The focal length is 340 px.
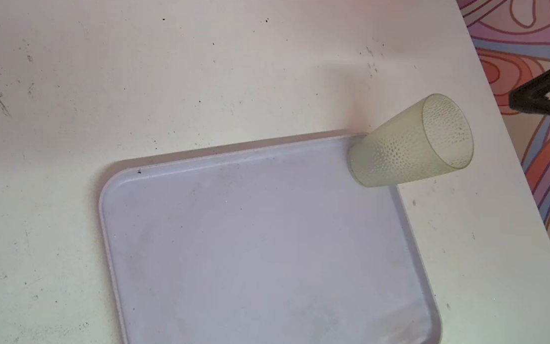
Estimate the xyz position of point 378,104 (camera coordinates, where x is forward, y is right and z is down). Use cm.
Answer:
(53.6, 14.6, -9.2)

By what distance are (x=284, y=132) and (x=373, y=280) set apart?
200 mm

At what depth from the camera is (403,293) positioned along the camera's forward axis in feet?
1.49

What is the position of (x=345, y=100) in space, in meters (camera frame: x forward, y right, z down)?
(0.500, 0.093, -0.092)

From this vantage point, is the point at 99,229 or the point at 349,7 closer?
the point at 99,229

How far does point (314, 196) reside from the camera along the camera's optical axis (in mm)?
419

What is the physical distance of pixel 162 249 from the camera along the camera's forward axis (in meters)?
0.30

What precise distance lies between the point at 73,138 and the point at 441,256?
0.49 m

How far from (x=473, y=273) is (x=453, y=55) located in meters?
0.36

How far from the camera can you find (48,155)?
0.27 m

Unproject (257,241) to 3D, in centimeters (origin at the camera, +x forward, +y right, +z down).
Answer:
(36.0, -2.0, 6.9)

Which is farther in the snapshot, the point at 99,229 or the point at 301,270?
the point at 301,270

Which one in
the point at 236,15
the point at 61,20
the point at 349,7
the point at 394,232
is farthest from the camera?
the point at 349,7

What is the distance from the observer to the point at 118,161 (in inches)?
11.92

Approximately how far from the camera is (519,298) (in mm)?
588

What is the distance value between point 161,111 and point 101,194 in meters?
0.11

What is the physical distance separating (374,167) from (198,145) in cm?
21.5

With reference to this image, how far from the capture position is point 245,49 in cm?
42.7

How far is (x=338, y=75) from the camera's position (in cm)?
50.6

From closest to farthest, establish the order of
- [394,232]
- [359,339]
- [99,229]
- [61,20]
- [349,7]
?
[99,229], [61,20], [359,339], [394,232], [349,7]

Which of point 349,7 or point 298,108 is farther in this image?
point 349,7

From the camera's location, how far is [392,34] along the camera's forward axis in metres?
0.61

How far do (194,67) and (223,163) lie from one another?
0.11 metres
